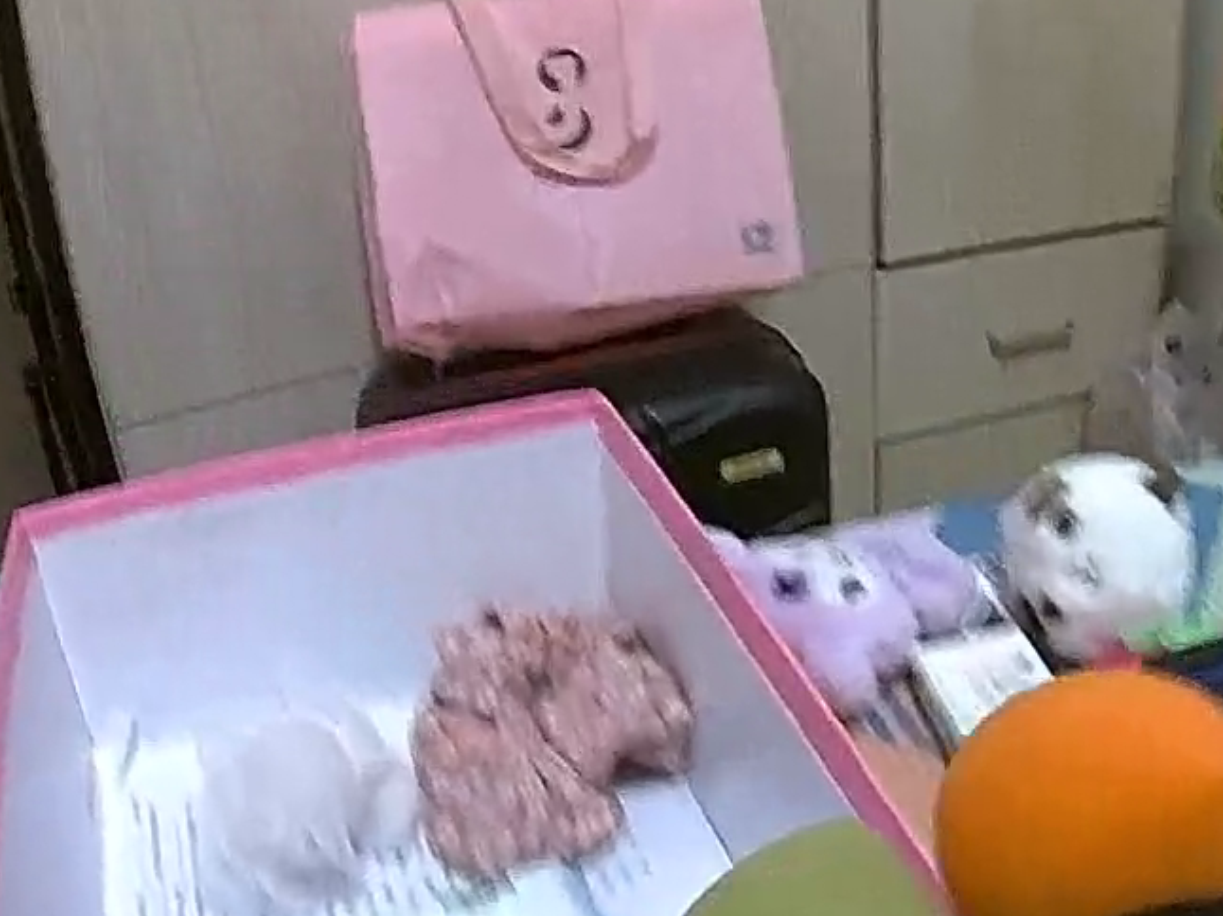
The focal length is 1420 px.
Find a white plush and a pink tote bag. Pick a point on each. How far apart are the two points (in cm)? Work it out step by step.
White plush: at (1095, 534), depth: about 47.3 cm
Pink tote bag: at (578, 167), depth: about 97.5 cm
Offset across the image: about 40.0 cm
Depth offset = 97.5 - 47.3 = 50.2 cm
Total distance = sqrt(offset across the image^2 + depth offset^2) = sqrt(40.0^2 + 50.2^2) = 64.2 cm
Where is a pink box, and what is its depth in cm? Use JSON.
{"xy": [158, 612], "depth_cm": 43.7}
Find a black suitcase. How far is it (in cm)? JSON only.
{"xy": [716, 398], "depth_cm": 101.9}
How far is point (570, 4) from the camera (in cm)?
95.6
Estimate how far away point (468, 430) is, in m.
0.448
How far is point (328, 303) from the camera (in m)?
1.065
